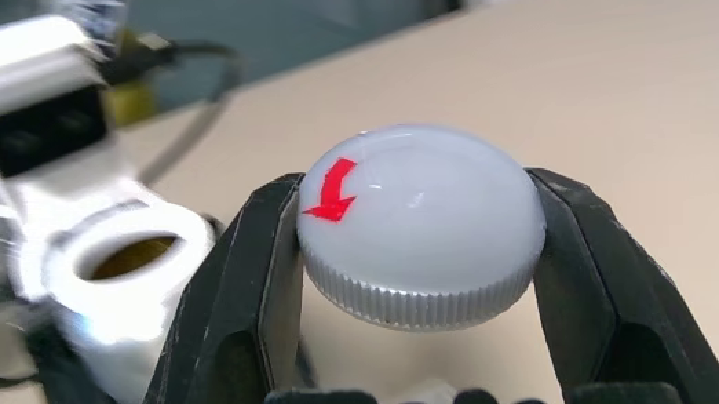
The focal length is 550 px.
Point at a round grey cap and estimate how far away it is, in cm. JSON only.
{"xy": [422, 221], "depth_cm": 10.9}
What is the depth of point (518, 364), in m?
0.322
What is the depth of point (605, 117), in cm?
56.3
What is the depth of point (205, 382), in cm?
7.1
